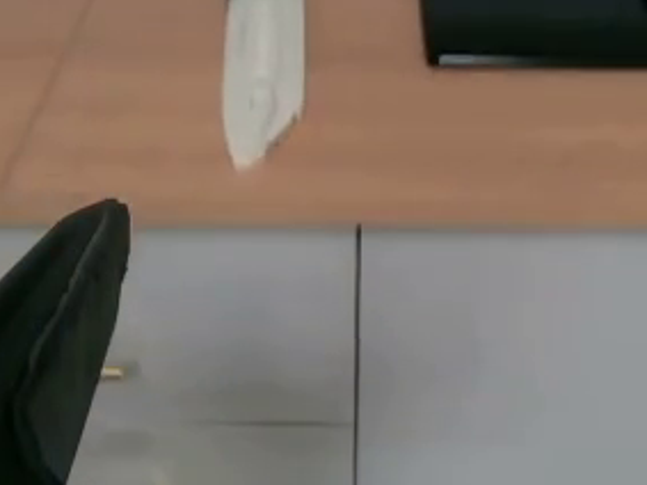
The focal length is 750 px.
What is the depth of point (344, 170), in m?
0.352
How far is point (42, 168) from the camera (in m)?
0.345
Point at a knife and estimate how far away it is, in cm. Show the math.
Location: (264, 30)
Opposite edges: (227, 22), (305, 22)
Span in the image = 305 - 227 = 78 px
Real span: about 4.2 cm
Distance from the camera = focal length * real span / span in the image = 750 * 4.2 / 78 = 40.4 cm
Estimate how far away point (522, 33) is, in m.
0.417
